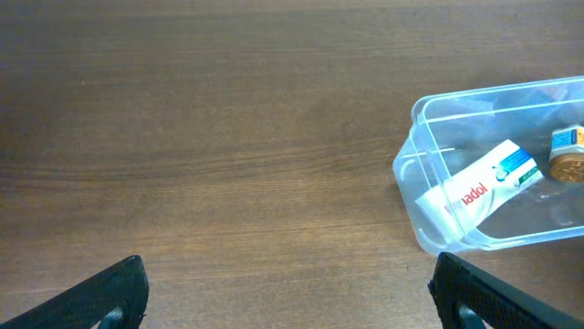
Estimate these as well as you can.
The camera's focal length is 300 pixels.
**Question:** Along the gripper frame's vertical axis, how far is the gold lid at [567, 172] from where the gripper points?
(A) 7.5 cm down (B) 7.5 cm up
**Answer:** A

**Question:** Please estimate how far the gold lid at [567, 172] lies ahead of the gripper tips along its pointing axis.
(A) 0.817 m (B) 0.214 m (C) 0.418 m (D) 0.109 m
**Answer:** B

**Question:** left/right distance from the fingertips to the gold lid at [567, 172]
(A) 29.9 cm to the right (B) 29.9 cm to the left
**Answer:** A

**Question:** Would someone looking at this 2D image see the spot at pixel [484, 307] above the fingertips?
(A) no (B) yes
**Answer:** A

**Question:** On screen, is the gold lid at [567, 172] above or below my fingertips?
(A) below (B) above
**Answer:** B

